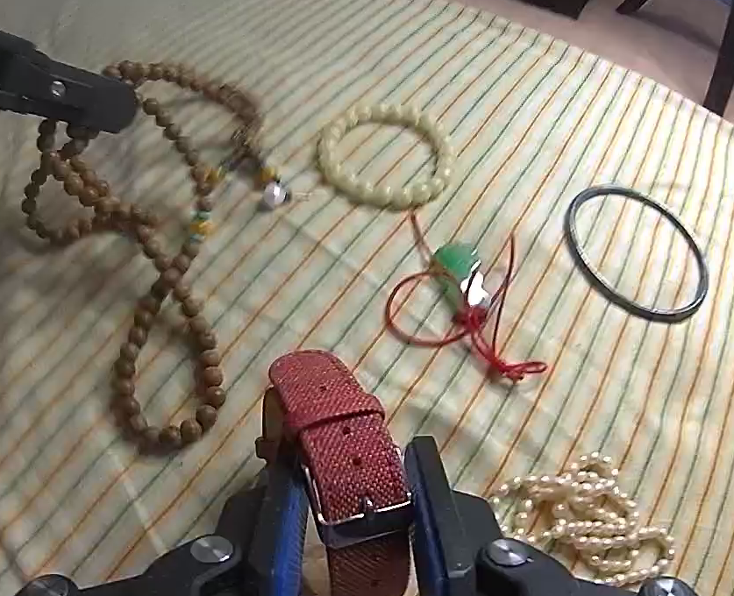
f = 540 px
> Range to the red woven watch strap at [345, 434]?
About 10.7 cm
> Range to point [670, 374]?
About 17.7 cm
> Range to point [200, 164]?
About 21.3 cm
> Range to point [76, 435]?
About 15.3 cm
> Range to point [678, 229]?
About 21.7 cm
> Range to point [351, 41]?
About 26.7 cm
